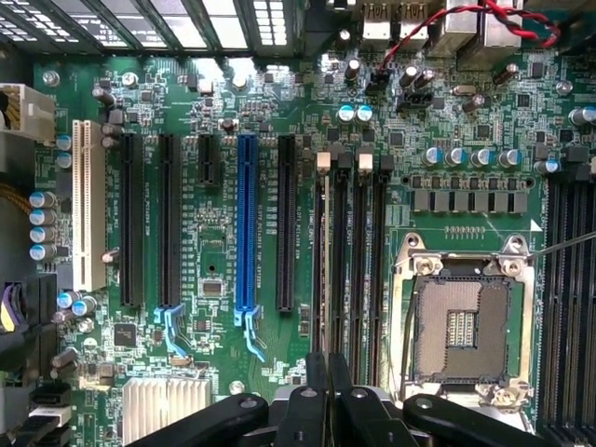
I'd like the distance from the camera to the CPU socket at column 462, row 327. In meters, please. 0.198 meters
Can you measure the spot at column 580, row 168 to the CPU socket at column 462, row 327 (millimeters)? 98 millimeters
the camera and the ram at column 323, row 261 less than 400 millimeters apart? Yep
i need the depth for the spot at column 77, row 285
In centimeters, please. 18.3 centimeters
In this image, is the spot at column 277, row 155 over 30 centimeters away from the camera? Nope
